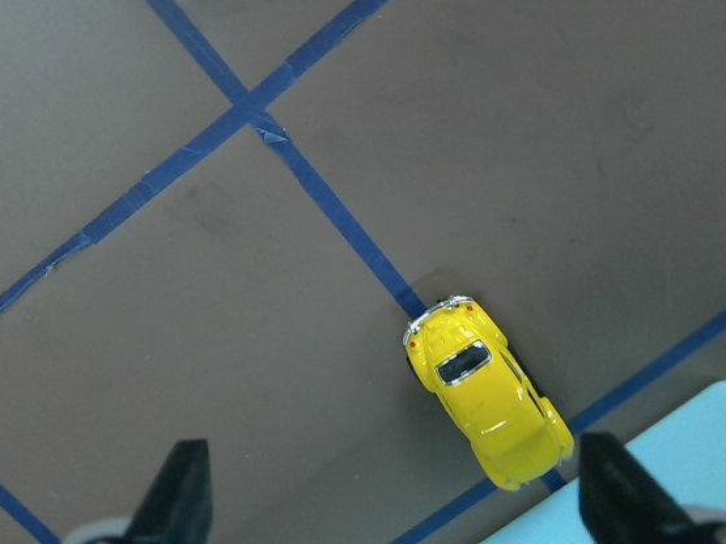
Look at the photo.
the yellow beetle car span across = 0.041 metres.
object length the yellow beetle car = 0.096 metres.
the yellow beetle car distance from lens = 0.283 metres.
